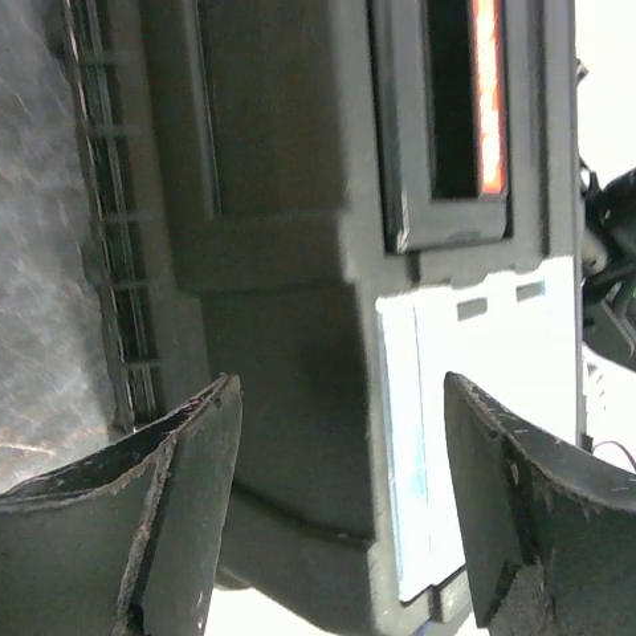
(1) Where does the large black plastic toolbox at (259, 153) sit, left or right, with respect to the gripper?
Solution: left
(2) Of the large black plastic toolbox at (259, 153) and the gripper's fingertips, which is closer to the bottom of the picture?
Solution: the gripper's fingertips
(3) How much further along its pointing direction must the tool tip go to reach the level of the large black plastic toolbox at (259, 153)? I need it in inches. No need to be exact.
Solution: about 2 in
